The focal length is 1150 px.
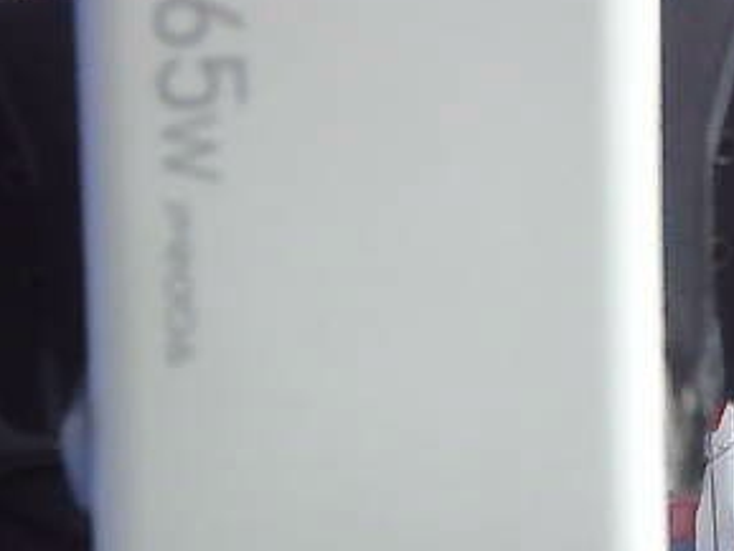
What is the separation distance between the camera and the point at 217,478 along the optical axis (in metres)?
0.075

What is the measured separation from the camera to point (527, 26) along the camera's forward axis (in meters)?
0.077

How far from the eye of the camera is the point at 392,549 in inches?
2.94

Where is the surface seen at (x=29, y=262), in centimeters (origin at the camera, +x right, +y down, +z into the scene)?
(-4.4, -0.1, 15.4)

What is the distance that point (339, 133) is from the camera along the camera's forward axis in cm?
7.5

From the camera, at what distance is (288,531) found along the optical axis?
0.246 feet

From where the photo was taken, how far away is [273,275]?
7.5 cm

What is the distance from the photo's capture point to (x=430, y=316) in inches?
3.00

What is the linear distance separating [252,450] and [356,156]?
2.0cm

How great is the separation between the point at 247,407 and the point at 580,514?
0.023 metres

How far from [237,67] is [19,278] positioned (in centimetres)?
9.1

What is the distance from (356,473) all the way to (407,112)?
0.024 meters

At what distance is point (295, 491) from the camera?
0.075 m

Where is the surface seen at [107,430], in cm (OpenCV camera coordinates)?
(-1.7, 1.0, 7.6)

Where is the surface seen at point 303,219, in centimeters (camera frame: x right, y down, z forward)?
(-0.4, -0.4, 7.5)

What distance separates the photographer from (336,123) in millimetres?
75

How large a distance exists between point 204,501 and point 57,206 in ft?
0.271
